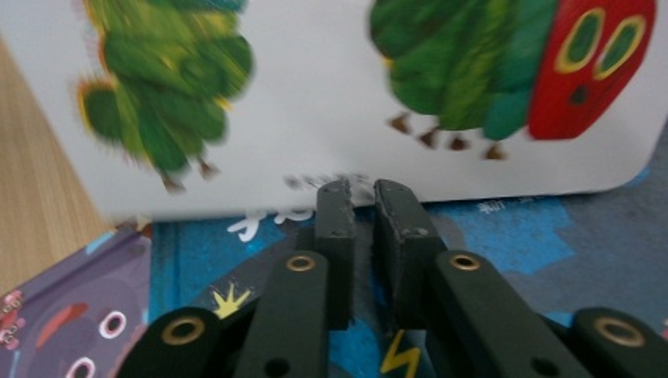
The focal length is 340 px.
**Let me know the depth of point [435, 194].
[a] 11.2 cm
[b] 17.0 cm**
a

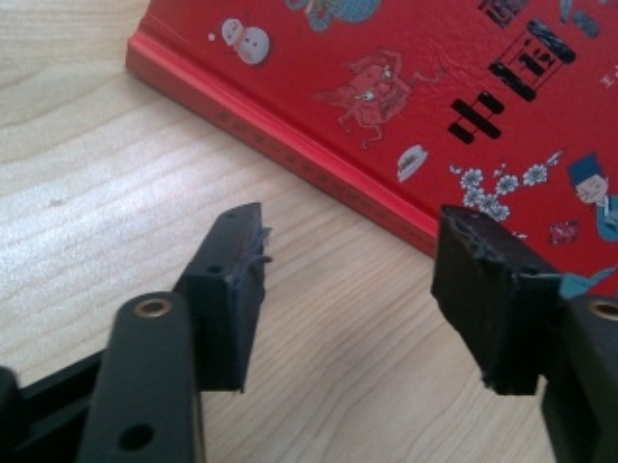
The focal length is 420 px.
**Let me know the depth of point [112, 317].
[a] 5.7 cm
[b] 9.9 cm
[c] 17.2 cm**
b

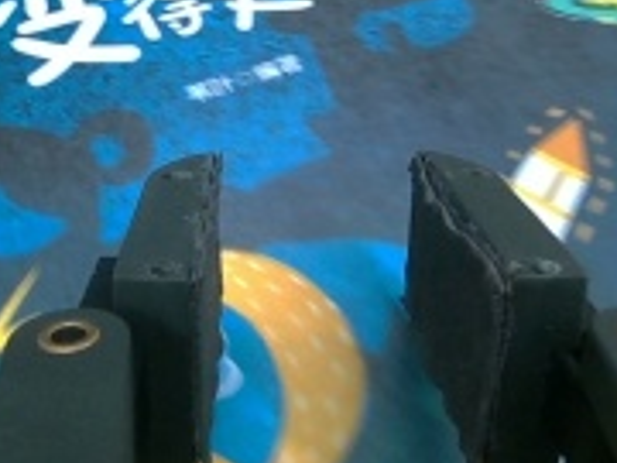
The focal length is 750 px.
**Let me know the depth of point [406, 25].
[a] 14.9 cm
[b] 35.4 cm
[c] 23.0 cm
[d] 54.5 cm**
a

